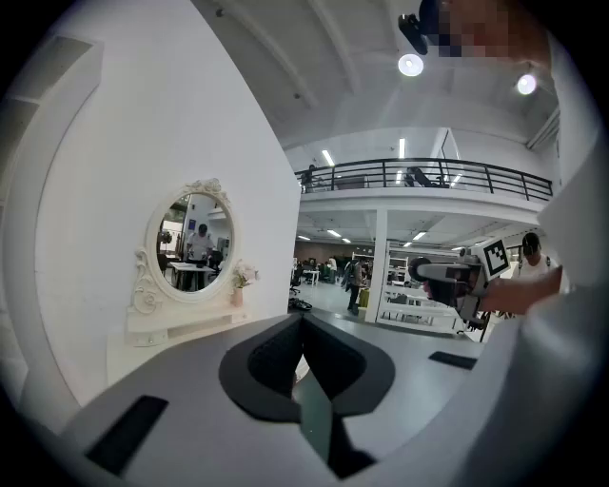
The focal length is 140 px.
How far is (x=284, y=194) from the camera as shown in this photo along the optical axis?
1.385 metres

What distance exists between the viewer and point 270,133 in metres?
1.095

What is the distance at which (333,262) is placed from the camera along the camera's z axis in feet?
18.630

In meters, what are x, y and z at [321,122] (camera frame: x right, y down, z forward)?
(0.529, -3.616, 3.490)

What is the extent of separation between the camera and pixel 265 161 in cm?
107.4

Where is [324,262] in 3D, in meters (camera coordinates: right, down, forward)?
(0.876, 0.805, 6.006)

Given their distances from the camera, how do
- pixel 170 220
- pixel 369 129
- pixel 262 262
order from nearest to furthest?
1. pixel 170 220
2. pixel 262 262
3. pixel 369 129

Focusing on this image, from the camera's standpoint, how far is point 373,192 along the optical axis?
9.626ft

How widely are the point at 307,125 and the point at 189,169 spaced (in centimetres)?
453.8

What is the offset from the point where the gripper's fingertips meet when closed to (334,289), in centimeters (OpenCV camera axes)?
(125.3, 179.7, 548.6)

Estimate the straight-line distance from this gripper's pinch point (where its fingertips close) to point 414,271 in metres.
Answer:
0.259

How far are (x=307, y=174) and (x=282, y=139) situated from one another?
6.250 ft

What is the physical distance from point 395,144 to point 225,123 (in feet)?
16.677

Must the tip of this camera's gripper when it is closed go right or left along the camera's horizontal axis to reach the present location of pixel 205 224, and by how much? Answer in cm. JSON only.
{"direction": "left", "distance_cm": 58.2}

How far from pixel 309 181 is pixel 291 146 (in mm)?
1927

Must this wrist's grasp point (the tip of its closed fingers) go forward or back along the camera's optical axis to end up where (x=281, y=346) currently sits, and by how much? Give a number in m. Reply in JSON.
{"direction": "back", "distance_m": 0.034}

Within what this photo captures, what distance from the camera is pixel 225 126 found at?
2.312 feet

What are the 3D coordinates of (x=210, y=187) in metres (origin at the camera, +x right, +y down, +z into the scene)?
(-0.516, -0.315, 0.693)

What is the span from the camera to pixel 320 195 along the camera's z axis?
3.471 meters

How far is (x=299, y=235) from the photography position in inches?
226.44

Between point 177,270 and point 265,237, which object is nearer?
point 177,270

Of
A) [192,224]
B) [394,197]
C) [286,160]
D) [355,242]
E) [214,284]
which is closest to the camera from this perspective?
[192,224]

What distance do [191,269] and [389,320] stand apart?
4.130 meters

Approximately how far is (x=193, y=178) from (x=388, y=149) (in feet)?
17.948

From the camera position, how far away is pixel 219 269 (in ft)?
2.762

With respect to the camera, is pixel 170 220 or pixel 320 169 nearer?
pixel 170 220

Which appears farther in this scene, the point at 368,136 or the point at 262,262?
the point at 368,136
